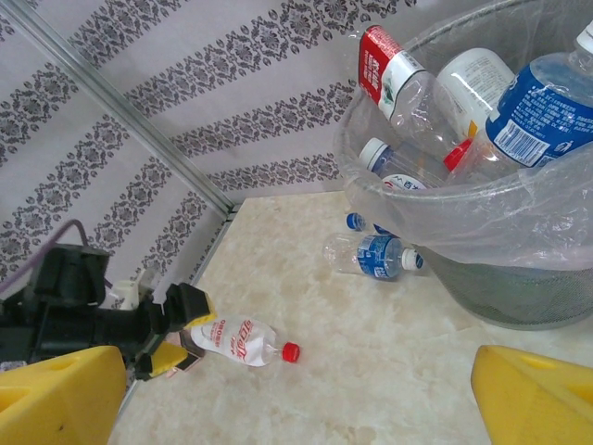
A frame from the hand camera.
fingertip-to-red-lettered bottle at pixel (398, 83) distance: 12 inches
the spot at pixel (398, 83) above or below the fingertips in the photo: above
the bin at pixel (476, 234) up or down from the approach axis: down
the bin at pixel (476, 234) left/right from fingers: right 5 inches
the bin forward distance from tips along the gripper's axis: 7 inches
